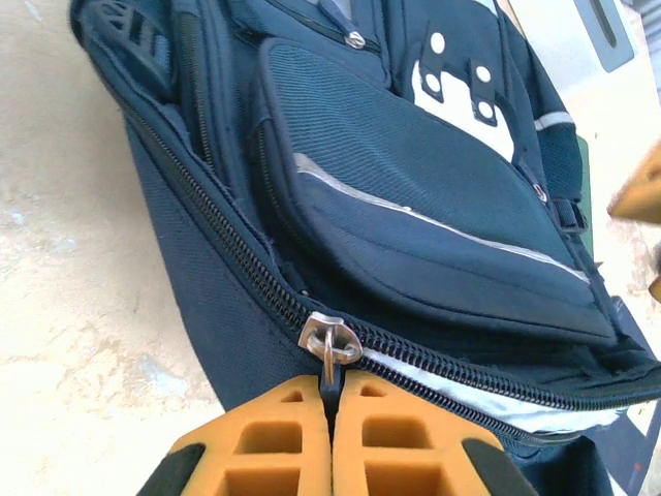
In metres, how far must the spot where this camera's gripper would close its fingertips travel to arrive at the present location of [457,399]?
0.030

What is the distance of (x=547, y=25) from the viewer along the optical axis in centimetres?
48.0

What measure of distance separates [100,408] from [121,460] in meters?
0.032

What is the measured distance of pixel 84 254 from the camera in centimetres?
23.7

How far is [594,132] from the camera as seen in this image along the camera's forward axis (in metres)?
0.548

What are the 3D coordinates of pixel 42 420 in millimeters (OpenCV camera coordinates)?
(-153, 94, 215)

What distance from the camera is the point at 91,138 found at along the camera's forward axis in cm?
24.9

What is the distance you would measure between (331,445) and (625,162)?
687 millimetres

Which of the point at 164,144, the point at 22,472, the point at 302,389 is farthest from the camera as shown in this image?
the point at 22,472

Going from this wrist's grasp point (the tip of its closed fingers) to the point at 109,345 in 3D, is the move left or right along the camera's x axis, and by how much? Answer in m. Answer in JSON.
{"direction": "left", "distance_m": 0.128}

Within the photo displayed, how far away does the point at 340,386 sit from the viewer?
82 mm

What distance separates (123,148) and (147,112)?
153 millimetres

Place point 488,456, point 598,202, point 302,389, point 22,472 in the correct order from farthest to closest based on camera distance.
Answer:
point 598,202 → point 22,472 → point 302,389 → point 488,456

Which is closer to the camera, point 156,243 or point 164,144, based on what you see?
point 164,144

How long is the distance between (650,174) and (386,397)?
0.497 feet

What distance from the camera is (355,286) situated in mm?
123

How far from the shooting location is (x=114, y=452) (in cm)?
22.8

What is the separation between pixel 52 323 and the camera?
22.4 cm

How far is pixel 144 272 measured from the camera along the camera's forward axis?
0.251 metres

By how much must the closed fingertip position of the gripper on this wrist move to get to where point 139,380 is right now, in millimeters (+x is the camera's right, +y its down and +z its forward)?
(-113, 47, 146)

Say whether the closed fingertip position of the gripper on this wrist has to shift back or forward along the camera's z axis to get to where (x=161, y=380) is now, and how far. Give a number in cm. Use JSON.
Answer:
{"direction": "forward", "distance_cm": 15.2}

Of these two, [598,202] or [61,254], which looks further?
[598,202]

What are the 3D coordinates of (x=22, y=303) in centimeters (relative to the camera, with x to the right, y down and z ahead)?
(-16.8, 3.2, 21.9)

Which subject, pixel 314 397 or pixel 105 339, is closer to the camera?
pixel 314 397

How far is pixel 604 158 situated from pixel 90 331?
0.634m

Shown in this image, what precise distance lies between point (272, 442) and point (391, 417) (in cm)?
2.2

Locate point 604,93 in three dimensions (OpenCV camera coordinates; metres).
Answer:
(0.407, -0.222, 0.582)
